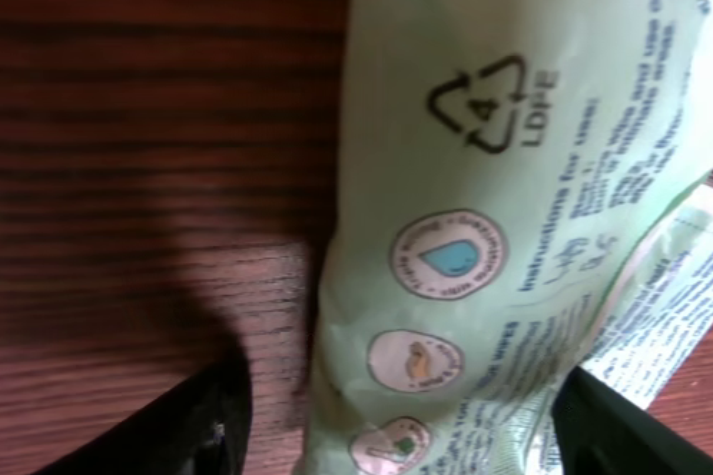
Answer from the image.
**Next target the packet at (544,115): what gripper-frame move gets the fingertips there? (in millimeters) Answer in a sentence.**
The end effector reaches the packet at (544,115) with its fingertips after moving 19 mm right, 59 mm up and 13 mm back.

